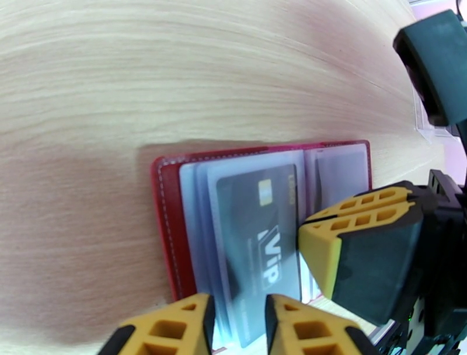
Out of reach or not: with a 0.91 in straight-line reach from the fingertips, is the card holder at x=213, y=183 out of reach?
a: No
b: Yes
b
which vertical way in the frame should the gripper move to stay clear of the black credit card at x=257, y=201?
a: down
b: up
a
